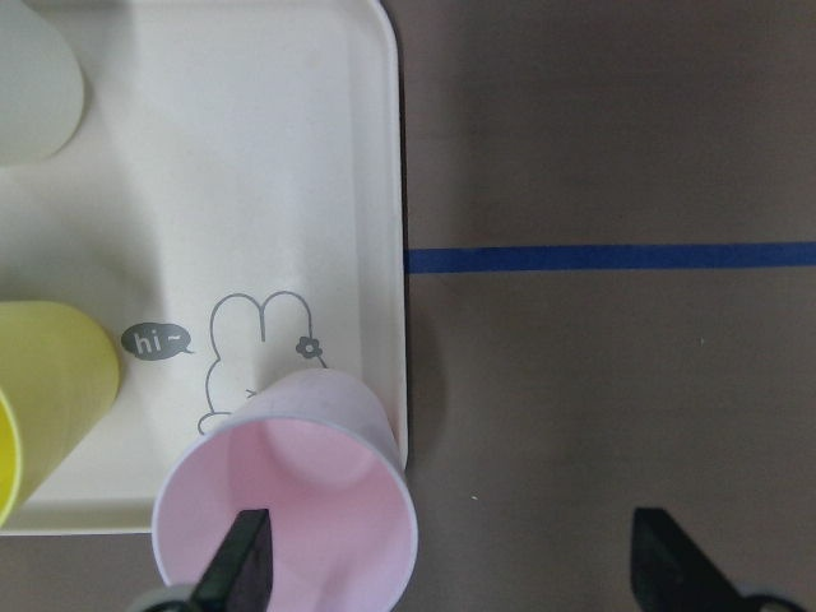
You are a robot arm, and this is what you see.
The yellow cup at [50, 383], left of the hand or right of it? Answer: Left
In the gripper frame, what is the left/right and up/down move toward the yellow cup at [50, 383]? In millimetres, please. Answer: Left by 128 millimetres / up by 30 millimetres
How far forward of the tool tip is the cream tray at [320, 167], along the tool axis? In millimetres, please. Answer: Approximately 87 millimetres
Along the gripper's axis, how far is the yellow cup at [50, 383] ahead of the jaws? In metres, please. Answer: Approximately 0.032 metres
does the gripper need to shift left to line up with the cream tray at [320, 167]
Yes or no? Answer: Yes
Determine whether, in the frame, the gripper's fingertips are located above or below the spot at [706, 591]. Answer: Above
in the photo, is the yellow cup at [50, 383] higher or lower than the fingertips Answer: Higher
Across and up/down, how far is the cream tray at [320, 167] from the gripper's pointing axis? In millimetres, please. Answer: Left by 49 millimetres / up by 104 millimetres
